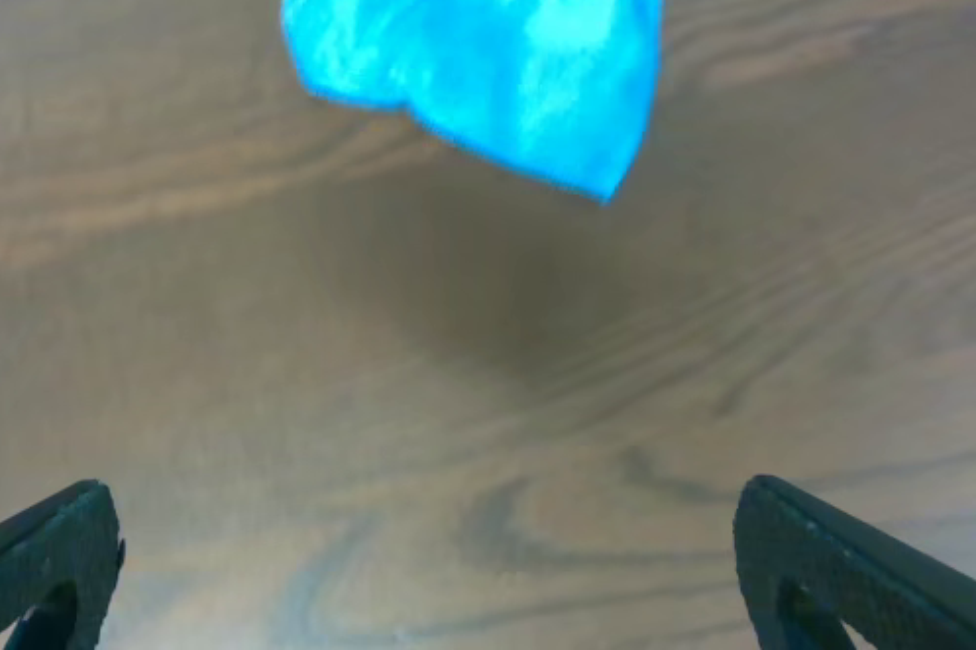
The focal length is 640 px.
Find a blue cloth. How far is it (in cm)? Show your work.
Pixel: (486, 34)
Edges: (299, 71), (656, 71)
Size in pixels = 656 - 299 = 357 px
Real size: about 20.9 cm
Depth = focal length * real size / size in pixels = 640 * 20.9 / 357 = 37.5 cm
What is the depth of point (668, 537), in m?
0.287
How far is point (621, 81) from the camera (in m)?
0.364
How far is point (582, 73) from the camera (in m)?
0.363
